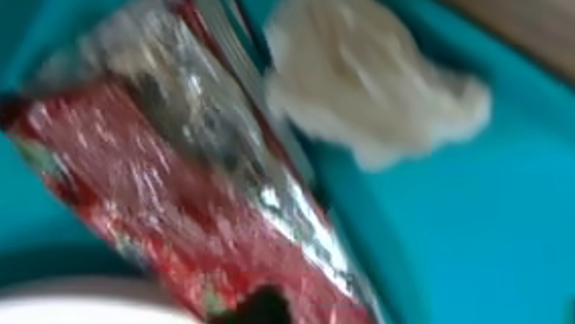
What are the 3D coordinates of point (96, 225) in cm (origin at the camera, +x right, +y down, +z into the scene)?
(-4.5, 1.5, 17.8)

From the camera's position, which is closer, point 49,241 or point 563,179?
point 563,179

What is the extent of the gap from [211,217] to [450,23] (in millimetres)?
76

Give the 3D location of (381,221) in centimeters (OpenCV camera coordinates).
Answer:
(2.8, 1.8, 19.7)

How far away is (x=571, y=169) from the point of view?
17.7 centimetres

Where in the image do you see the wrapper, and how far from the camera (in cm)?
[199, 207], 17.1 cm

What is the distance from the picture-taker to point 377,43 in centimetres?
14.4

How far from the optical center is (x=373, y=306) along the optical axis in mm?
193

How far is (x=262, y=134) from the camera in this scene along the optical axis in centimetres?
16.4

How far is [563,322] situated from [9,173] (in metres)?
0.172

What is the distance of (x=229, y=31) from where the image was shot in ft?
0.532

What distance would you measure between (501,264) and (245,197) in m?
0.083

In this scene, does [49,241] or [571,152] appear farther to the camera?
[49,241]

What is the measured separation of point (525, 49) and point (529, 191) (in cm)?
4.3

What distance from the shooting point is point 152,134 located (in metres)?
0.163

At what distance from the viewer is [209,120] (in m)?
0.161

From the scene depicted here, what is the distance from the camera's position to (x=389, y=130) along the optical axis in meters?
0.151

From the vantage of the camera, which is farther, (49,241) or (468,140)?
(49,241)
